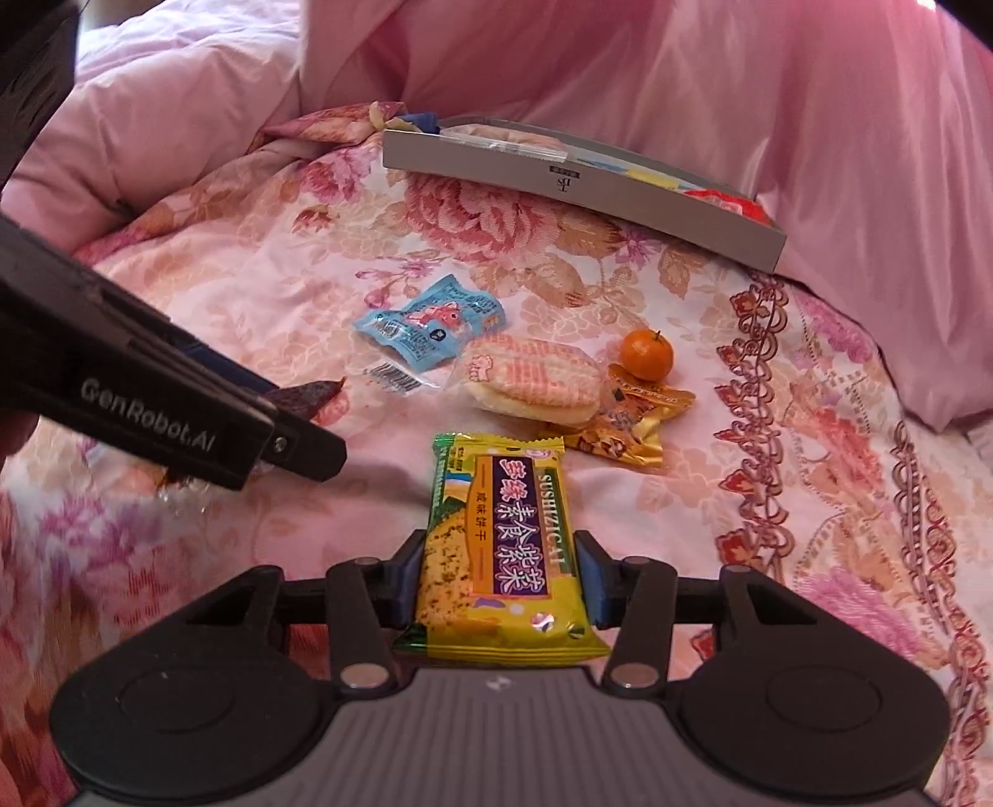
Tell me how wide the small orange fruit near (646, 351) is.
=> around 1.4 inches
Depth reading at the floral bedspread near (798, 472)?
=> around 9.5 inches
